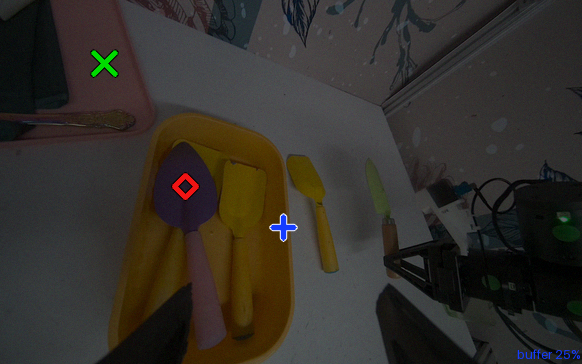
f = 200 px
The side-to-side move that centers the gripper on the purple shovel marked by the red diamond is 4.9 inches to the left.
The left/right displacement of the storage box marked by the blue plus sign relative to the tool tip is 0.2 inches to the left.
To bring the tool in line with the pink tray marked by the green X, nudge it left.
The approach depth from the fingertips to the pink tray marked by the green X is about 9.6 inches.
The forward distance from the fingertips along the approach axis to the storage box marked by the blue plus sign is 5.8 inches.
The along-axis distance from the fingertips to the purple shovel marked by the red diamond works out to 6.2 inches.
